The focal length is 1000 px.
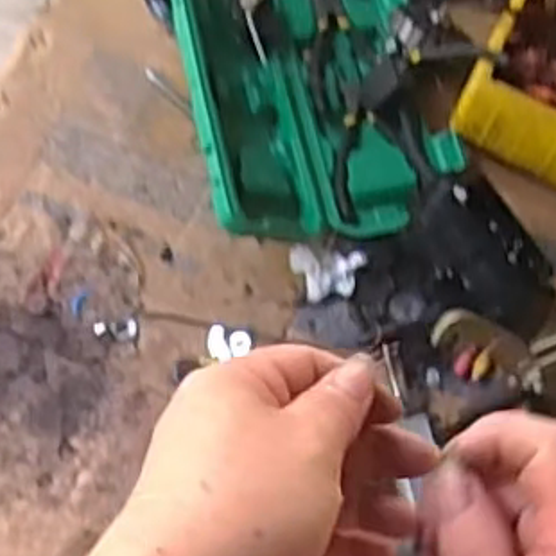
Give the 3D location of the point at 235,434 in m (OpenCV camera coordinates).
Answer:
(-0.012, 0.047, 0.301)

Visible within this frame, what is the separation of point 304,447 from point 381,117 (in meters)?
0.59

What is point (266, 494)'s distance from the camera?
0.29 meters

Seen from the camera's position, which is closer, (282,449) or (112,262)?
(282,449)

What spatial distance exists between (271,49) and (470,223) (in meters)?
0.25

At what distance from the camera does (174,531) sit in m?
0.28

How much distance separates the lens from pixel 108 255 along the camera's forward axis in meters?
0.82

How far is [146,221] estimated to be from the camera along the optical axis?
0.83 metres

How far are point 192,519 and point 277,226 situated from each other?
500 millimetres

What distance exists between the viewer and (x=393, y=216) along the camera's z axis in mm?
847

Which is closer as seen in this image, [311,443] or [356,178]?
[311,443]

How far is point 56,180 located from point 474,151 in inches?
14.08

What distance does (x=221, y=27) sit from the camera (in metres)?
0.84

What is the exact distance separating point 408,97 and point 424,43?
2.05 inches

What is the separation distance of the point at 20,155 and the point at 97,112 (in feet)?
0.25

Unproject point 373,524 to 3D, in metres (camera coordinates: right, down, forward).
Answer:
(0.035, 0.090, 0.365)

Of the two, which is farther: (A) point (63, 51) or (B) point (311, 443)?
(A) point (63, 51)

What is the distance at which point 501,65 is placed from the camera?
796 mm

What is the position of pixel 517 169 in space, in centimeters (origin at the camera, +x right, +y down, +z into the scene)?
(20.6, -9.4, 85.0)

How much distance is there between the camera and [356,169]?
844mm

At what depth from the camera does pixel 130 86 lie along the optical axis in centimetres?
87.9
